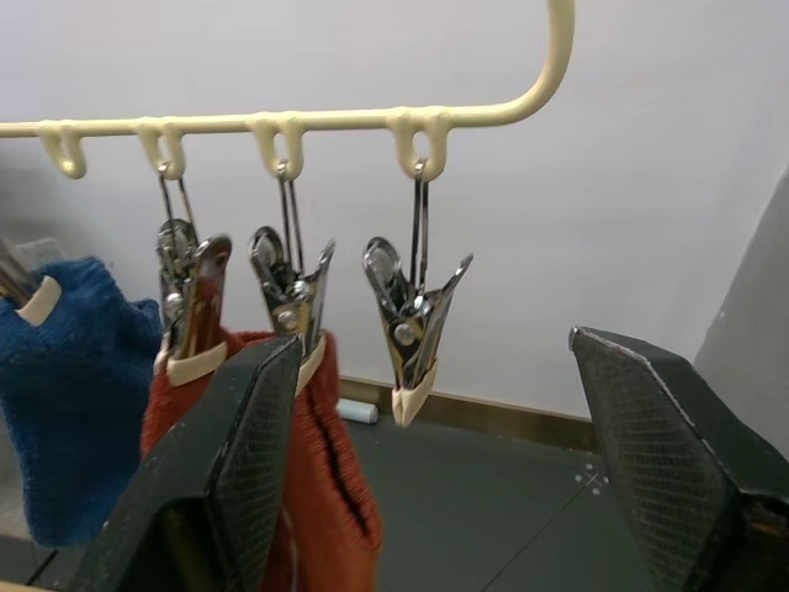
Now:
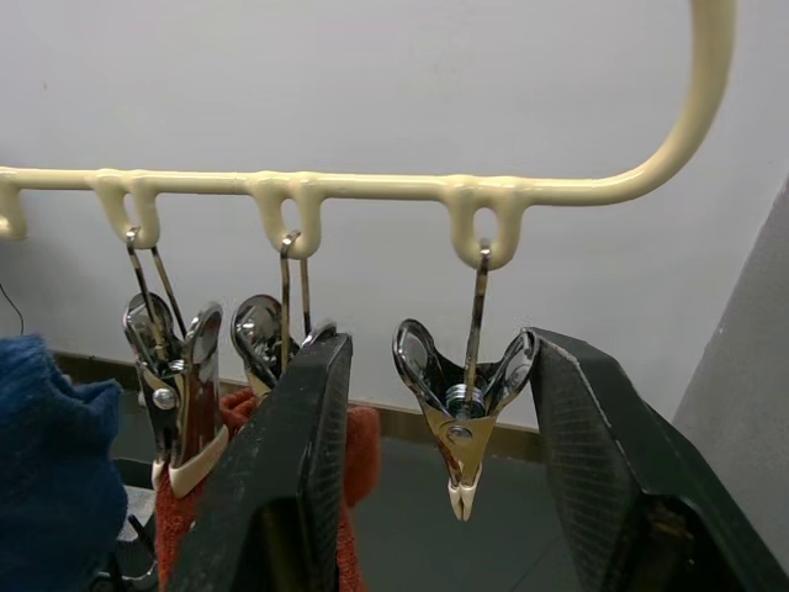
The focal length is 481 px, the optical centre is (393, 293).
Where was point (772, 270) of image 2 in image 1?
[773, 253]
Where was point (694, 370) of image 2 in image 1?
[697, 354]
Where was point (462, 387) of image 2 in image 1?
[420, 299]
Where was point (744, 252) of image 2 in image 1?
[746, 236]
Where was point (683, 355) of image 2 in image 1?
[686, 339]
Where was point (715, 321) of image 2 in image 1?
[718, 305]
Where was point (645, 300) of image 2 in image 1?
[648, 283]
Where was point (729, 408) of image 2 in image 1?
[729, 390]
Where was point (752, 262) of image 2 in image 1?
[754, 245]
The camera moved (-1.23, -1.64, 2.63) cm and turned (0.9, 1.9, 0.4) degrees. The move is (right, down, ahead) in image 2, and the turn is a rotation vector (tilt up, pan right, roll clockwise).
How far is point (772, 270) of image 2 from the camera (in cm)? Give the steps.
Same point in image 1: (773, 253)
Lens distortion: too large to triangulate
Depth by eye ≈ 62.2 cm
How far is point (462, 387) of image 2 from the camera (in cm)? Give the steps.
Same point in image 1: (420, 299)
Lens distortion: small
Without the rotation = (420, 299) rotated by (-0.9, -1.9, -0.4) degrees = (404, 306)
Shift in y = 306 − 387 = -81 px
Pixels from centre = 306 − 293 = 13 px
Depth = (focal length × move down − pixels from centre × move ahead) ÷ shift = (481 × (-1.64) − 13 × 2.63) ÷ (-81) = (-788.84 − 34.19) ÷ (-81) = -823.03 ÷ (-81) = 10.2 cm
